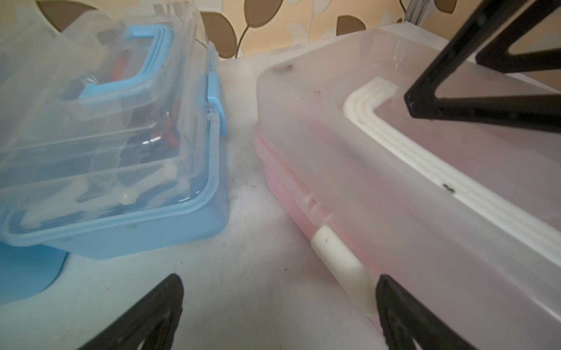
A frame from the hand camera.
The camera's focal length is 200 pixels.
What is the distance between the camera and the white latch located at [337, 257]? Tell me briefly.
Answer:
Its depth is about 11.7 cm.
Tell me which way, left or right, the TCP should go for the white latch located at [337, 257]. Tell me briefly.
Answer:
Right, judging by the image.
